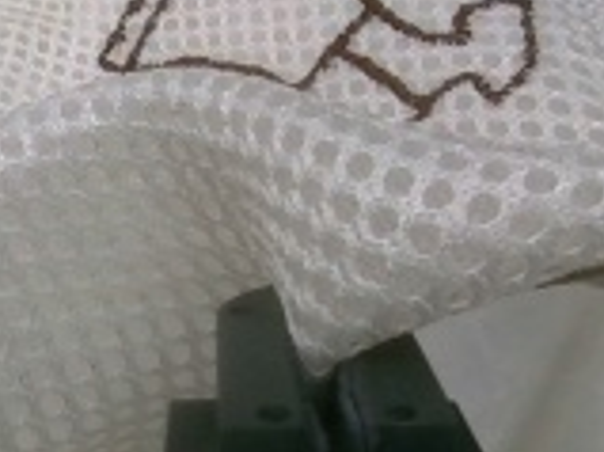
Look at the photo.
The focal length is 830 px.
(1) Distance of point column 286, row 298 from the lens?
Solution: ~97 mm
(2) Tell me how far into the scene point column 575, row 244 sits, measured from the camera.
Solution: ~88 mm
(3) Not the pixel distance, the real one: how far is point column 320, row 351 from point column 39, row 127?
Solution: ~46 mm
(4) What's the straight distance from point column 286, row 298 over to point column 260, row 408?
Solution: ~21 mm
